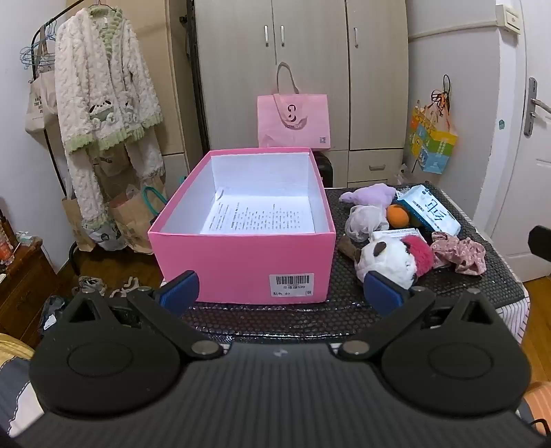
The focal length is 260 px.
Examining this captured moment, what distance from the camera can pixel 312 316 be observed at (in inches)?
11.47

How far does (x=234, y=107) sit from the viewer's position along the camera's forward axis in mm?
1123

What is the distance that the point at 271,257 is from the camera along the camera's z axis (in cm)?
26.9

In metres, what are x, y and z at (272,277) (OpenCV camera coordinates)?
(-0.007, 0.072, 0.285)

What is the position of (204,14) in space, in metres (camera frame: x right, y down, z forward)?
(-0.338, -0.905, 0.877)

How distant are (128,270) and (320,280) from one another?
1356mm

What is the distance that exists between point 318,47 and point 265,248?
3.655 feet

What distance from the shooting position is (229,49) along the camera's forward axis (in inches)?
38.63

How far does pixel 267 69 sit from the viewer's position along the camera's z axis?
3.431ft

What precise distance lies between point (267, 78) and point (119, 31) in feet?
2.482

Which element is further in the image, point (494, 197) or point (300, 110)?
point (300, 110)

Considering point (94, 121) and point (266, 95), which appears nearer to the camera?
point (94, 121)

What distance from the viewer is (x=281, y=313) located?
0.298m

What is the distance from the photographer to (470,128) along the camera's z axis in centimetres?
73.0

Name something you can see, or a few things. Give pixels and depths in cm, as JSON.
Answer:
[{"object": "pink box", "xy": [241, 262], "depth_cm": 27.4}, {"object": "dark mat", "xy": [344, 310], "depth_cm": 29.5}]

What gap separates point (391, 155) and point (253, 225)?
45.30 inches

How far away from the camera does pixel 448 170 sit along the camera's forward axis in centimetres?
91.8

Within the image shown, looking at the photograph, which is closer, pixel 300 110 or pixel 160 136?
pixel 300 110
